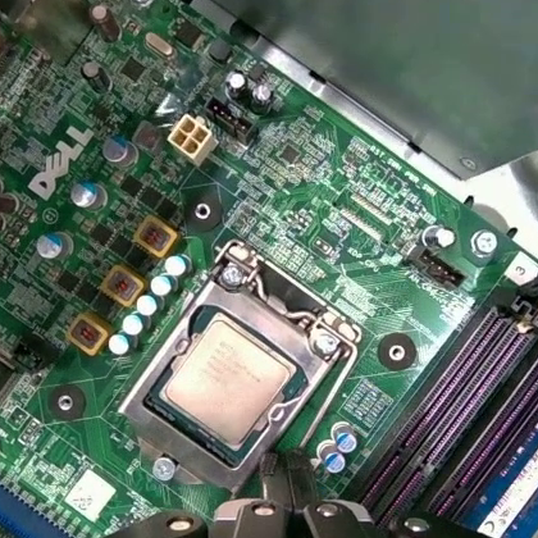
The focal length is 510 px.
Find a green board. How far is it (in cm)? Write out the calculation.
Position in the image: (329, 205)
Endpoints: (18, 492), (305, 91)
Size in pixels = sqrt((305 - 18)**2 + (492 - 91)**2) = 493 px
True size ~ 15.9 cm
Distance from the camera = focal length * true size / size in pixels = 510 * 15.9 / 493 = 16.4 cm
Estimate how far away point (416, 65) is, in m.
0.123
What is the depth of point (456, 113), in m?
0.132
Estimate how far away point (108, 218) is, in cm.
16.2
